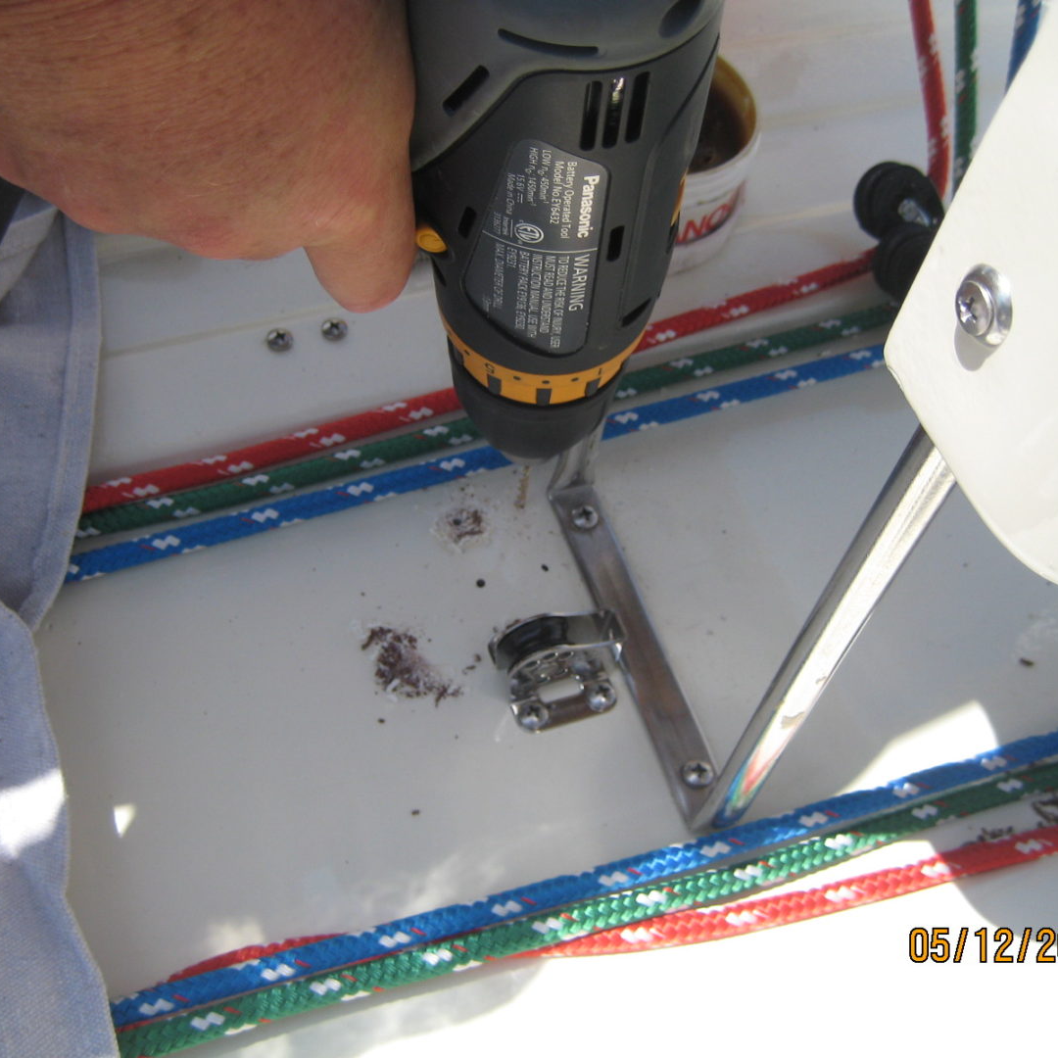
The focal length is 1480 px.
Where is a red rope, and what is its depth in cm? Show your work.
Location: (434, 400)
Opposite edges: (84, 506), (868, 264)
Span in the image = √((868 - 84)² + (506 - 264)²) = 820 px
Real span ≈ 29.4 cm
Distance = focal length × real span / span in the image = 1480 × 29.4 / 820 = 53.1 cm
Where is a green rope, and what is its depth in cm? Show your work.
Location: (457, 429)
Opposite edges: (79, 531), (892, 311)
Span in the image = √((892 - 79)² + (531 - 311)²) = 842 px
Real span ≈ 29.9 cm
Distance = focal length × real span / span in the image = 1480 × 29.9 / 842 = 52.6 cm
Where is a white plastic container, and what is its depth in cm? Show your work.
Location: (717, 170)
Opposite edges: (692, 266), (740, 75)
Span in the image = √((740 - 692)² + (266 - 75)²) = 197 px
Real span ≈ 7.4 cm
Distance = focal length × real span / span in the image = 1480 × 7.4 / 197 = 55.6 cm
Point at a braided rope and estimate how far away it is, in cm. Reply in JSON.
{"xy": [627, 868], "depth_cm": 45.2}
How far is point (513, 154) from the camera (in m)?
0.353
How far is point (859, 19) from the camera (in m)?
0.640
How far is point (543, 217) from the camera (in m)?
0.361
